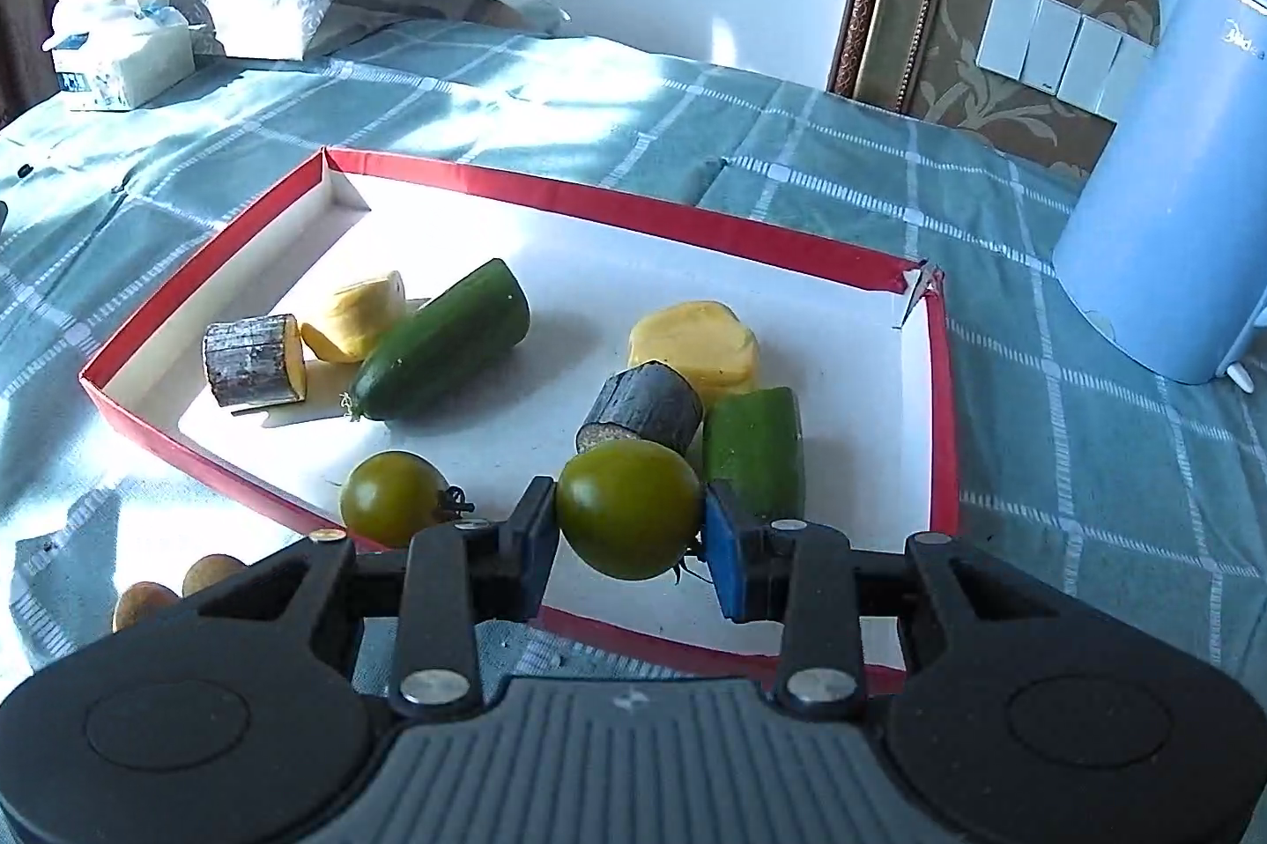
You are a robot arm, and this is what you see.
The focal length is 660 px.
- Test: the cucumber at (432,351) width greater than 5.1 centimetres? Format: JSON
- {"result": false}
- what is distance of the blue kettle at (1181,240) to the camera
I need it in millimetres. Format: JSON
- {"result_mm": 271}
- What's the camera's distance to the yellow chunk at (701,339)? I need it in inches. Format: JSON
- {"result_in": 9.6}
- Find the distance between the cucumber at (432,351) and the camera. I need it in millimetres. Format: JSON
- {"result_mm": 226}
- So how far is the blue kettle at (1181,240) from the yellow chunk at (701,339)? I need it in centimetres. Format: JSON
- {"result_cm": 29.0}
